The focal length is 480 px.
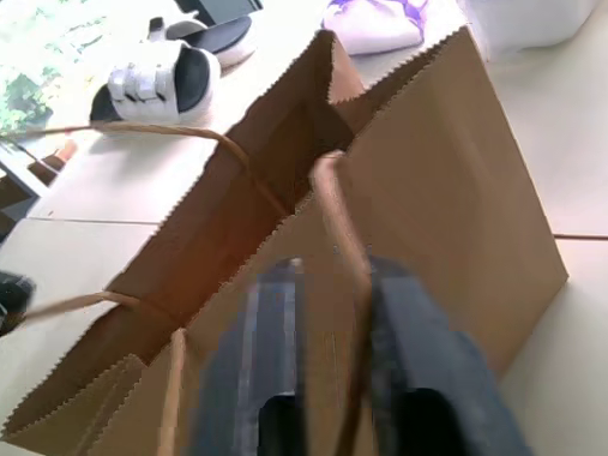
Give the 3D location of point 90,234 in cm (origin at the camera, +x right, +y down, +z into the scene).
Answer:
(-24.9, 0.8, 54.3)

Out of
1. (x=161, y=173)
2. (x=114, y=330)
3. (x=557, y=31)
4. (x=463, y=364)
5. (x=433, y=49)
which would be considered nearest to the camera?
(x=463, y=364)

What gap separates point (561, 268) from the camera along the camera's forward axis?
23.8cm

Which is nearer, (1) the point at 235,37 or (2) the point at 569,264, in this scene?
(2) the point at 569,264

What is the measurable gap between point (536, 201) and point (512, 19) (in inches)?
7.88

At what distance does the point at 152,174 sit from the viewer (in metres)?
0.56

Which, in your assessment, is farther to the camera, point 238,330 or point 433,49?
point 433,49

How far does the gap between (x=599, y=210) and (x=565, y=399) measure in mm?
107

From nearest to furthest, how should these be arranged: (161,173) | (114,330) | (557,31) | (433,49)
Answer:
(433,49), (114,330), (557,31), (161,173)

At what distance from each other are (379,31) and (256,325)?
41.6 cm

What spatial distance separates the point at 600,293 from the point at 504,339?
0.06 m

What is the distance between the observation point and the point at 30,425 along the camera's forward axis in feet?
0.64

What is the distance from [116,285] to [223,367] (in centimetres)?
18.0

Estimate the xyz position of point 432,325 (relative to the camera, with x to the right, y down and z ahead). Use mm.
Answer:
(20, 15, 73)

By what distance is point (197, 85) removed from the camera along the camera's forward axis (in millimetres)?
571

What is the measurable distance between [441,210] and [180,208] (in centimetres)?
12.8

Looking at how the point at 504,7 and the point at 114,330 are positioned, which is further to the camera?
the point at 504,7

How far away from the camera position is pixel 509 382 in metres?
0.23

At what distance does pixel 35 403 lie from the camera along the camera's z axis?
0.20 m

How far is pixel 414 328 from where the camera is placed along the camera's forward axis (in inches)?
2.81

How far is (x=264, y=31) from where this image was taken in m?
0.63

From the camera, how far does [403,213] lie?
0.488 feet

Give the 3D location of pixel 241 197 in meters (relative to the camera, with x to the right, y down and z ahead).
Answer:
(-0.032, -0.016, 0.242)
